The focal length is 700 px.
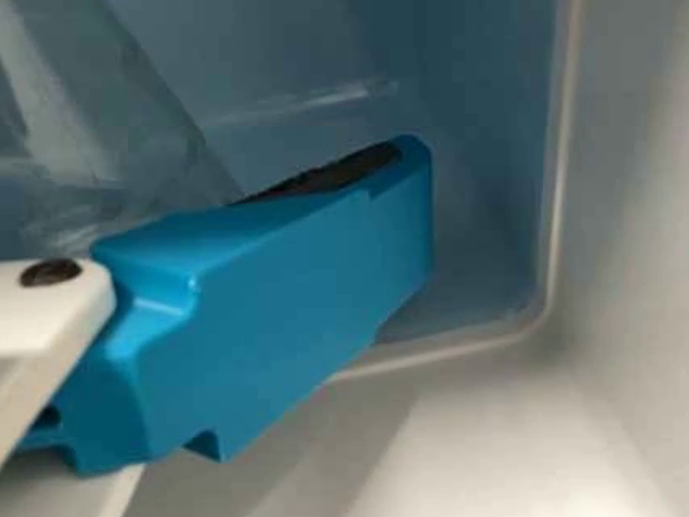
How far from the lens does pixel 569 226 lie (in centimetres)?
14.2

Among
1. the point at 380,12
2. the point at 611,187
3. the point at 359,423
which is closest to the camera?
the point at 611,187

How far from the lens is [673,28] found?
0.10 metres

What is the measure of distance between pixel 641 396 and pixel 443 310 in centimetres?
5.7

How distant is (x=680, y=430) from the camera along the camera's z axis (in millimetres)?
112

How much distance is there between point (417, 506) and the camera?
5.49 inches

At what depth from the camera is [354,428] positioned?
154 mm

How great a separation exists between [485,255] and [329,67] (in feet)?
0.34

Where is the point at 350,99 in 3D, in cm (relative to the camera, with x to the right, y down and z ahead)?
(0.2, -5.6, 25.0)

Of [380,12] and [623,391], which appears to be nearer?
[623,391]

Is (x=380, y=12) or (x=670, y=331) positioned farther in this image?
(x=380, y=12)

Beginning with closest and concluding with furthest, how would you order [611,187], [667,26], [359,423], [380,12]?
[667,26] < [611,187] < [359,423] < [380,12]

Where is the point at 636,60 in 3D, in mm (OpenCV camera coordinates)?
(46, -31, 111)

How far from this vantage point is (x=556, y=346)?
0.497ft

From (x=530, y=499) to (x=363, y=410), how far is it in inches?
1.58

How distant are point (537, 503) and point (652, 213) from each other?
0.06m

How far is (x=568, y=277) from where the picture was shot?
14.7cm

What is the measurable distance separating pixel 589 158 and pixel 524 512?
7.0cm

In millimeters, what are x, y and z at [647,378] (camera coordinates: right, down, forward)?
(53, 21, 120)

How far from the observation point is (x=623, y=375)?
0.13 m

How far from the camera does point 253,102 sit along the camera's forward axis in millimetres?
250

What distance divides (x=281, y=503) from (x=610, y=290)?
0.254 ft

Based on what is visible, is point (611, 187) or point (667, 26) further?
point (611, 187)
